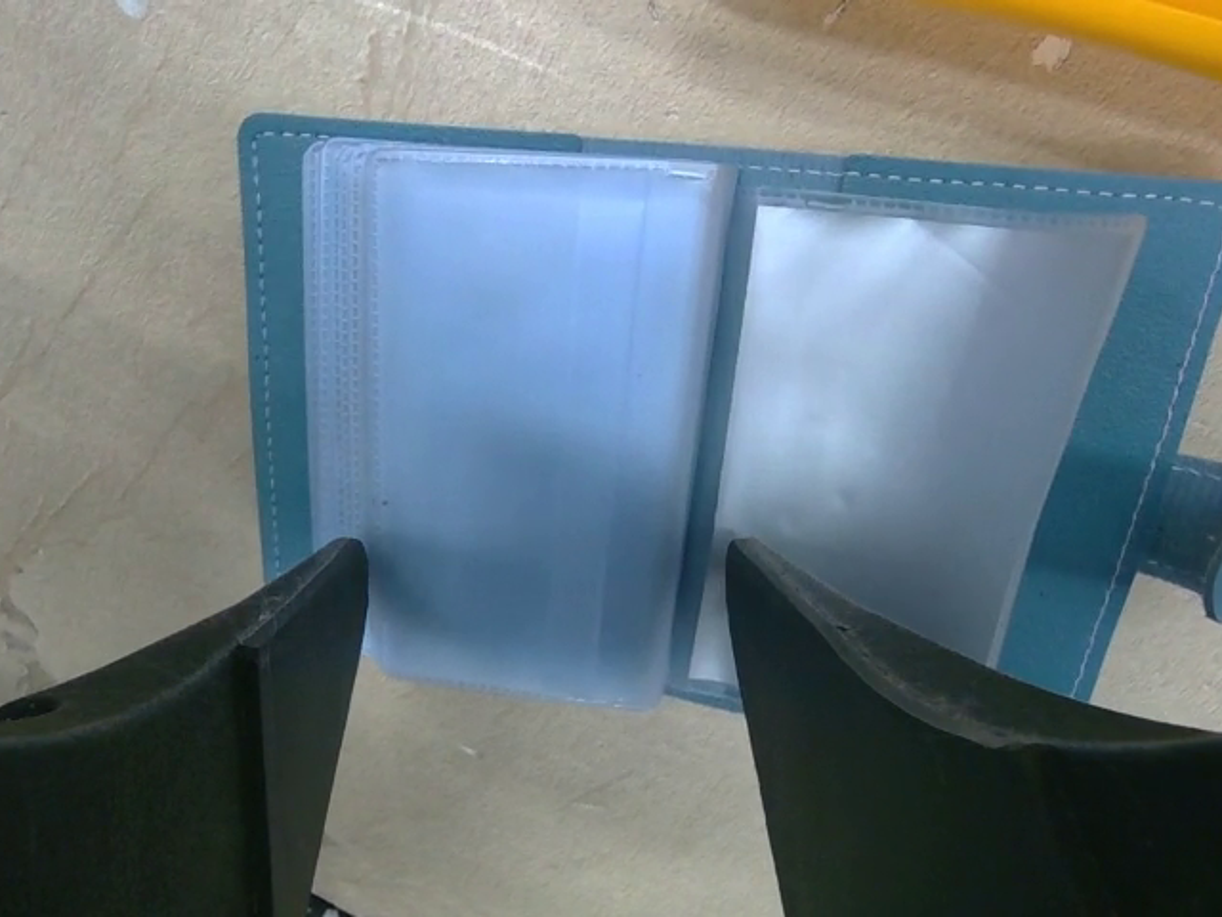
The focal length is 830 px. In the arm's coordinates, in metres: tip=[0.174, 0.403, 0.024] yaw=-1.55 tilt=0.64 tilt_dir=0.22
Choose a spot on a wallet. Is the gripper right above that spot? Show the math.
Wallet: pixel (631, 352)
Spot straight below the gripper: (545, 557)
Offset right in the picture ≈ 0.015 m
Offset up in the picture ≈ 0.038 m
Picture right, in the arm's axes = (cos(yaw), sin(yaw)) = (cos(-1.55), sin(-1.55)) = (0.021, -1.000)
Picture up, in the arm's axes = (-sin(yaw), cos(yaw)) = (1.000, 0.021)
Move = offset right · picture right + offset up · picture up = 0.015 · (0.021, -1.000) + 0.038 · (1.000, 0.021) = (0.038, -0.014) m
New position = tip + move = (0.174, 0.403) + (0.038, -0.014) = (0.212, 0.389) m
Distance to move = √(0.038² + (-0.014)²) = 0.040 m
Lined up (within 0.02 m)? 0.040 ≥ 0.02, so no
